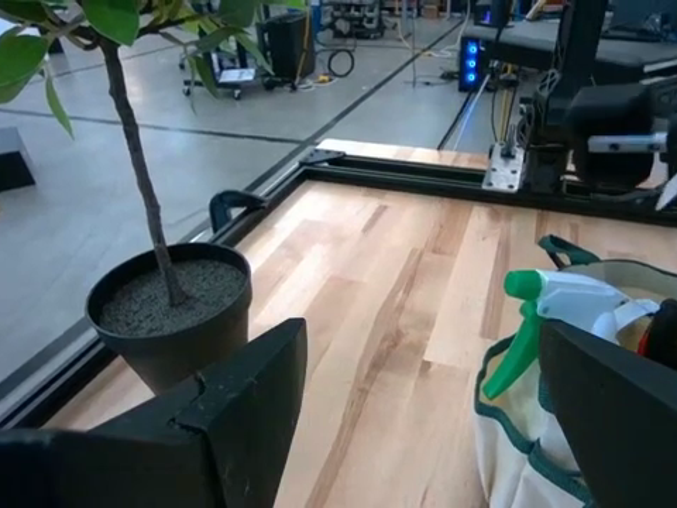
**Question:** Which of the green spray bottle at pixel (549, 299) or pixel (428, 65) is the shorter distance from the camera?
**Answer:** the green spray bottle at pixel (549, 299)

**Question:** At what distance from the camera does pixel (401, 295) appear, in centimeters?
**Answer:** 48.9cm

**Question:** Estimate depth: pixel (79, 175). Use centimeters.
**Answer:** 300.7cm

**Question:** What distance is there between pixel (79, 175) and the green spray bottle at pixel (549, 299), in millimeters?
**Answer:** 3312mm

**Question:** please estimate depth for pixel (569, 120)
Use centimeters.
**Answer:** 24.5cm

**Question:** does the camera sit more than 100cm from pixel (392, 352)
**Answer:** no

